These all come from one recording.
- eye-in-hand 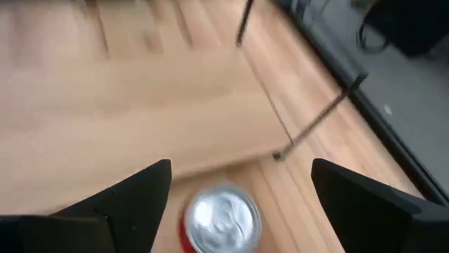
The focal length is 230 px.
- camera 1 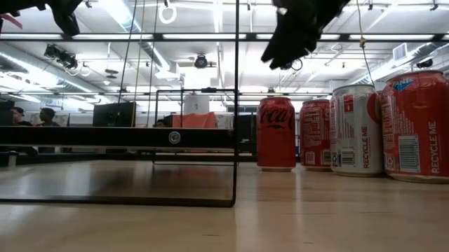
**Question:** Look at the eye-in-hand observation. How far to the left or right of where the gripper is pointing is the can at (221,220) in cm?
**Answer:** 1.3 centimeters left.

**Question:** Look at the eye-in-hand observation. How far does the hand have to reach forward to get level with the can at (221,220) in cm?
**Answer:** 3.7 centimeters.

